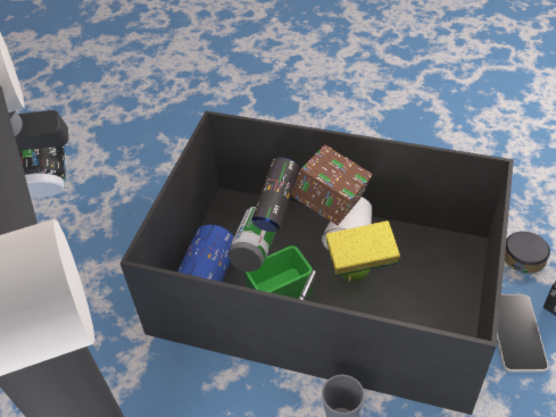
The point at (x=296, y=242) lies at roughly 1.4 m from the camera.
The image puts the sponge at (x=362, y=248) at a depth of 1.2 m.
In camera coordinates, the box at (x=331, y=184) has a depth of 1.2 m.
Of the point at (x=283, y=118) and the point at (x=199, y=339), the lower depth value goes to the point at (x=199, y=339).
Measured from the camera, the point at (x=415, y=52) is 1.8 m away.
Of the point at (x=284, y=235) and the can at (x=275, y=194), the one farther from the camera is the point at (x=284, y=235).
Measured from the camera, the point at (x=503, y=143) is 1.6 m away.
The point at (x=280, y=269) is at a depth of 1.3 m.
